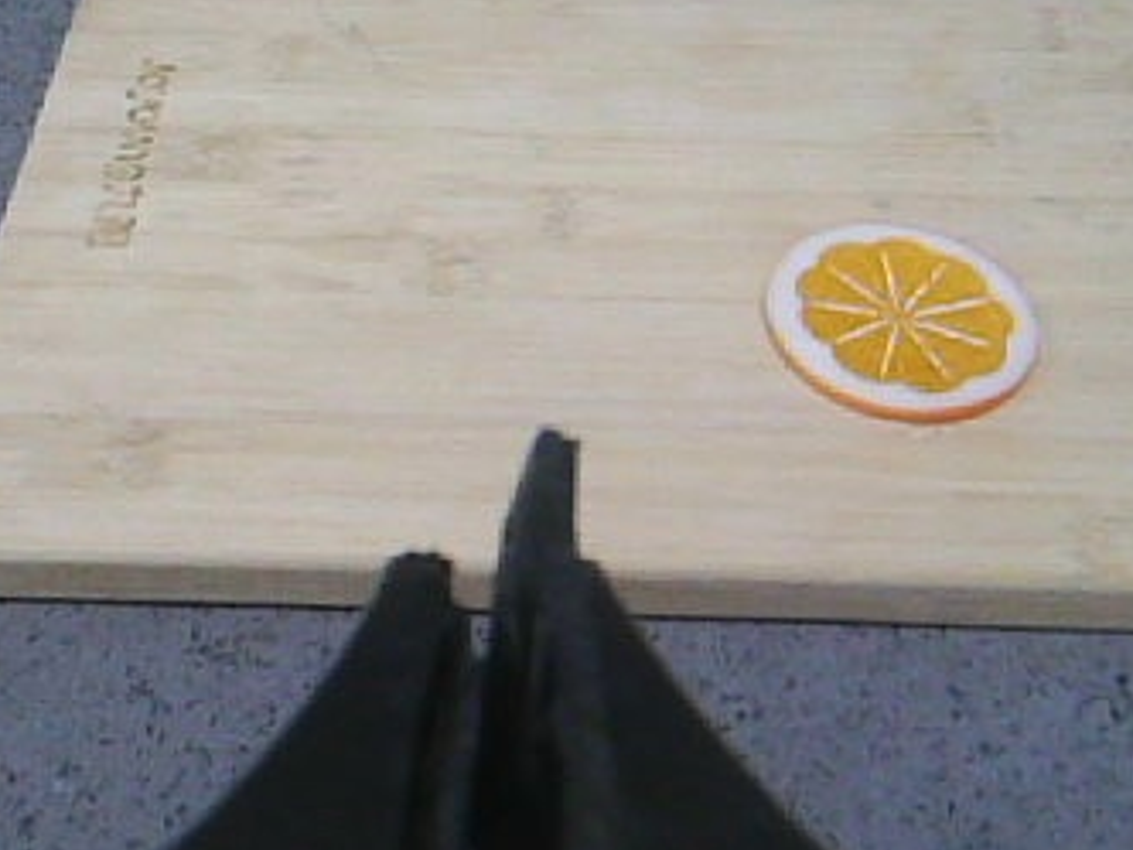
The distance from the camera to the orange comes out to 36.3 cm.
